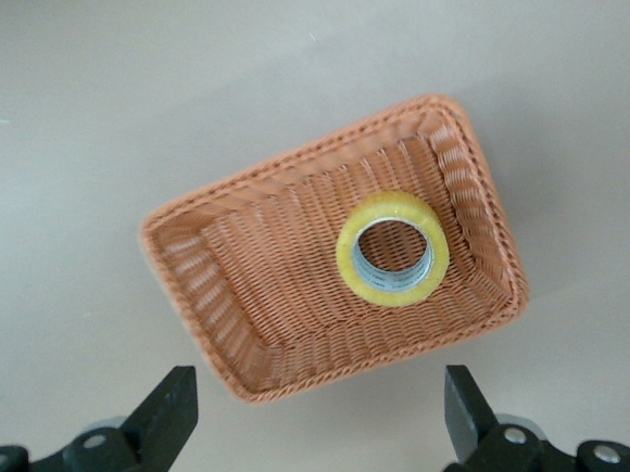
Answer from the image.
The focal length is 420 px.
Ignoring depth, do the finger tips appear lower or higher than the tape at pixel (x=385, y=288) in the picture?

Lower

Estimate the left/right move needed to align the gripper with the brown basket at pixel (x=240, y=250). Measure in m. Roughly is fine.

Left by 0.11 m

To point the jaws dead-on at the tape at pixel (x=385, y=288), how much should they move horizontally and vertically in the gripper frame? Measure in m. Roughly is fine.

Right by 0.05 m, down by 0.04 m

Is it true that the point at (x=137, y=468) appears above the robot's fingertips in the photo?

No

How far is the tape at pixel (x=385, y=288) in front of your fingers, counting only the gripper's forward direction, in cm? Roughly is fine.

Around 27 cm

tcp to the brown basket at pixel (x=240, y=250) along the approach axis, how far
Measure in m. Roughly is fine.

Around 0.31 m

